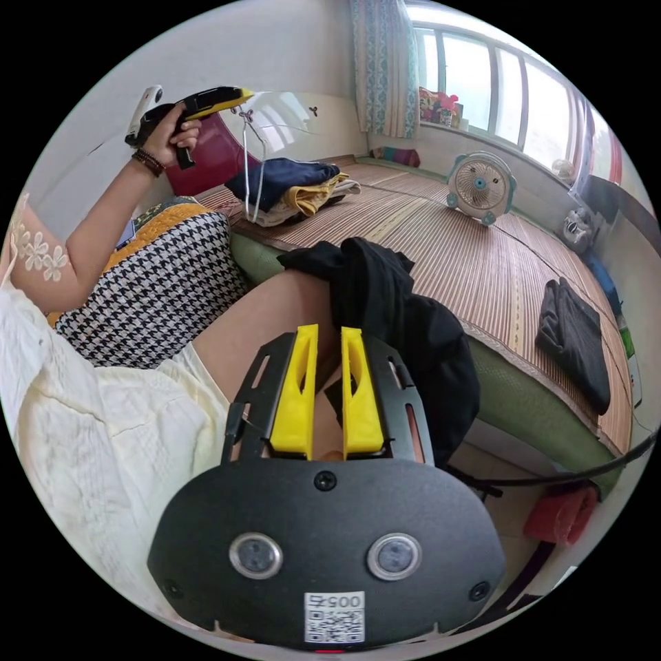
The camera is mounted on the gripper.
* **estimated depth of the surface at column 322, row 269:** 369 millimeters
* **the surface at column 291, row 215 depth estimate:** 699 millimeters
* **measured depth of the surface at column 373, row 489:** 43 millimeters
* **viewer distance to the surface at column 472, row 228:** 720 millimeters
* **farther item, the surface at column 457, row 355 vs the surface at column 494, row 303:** the surface at column 494, row 303
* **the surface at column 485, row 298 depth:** 457 millimeters
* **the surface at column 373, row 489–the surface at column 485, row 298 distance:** 620 millimeters
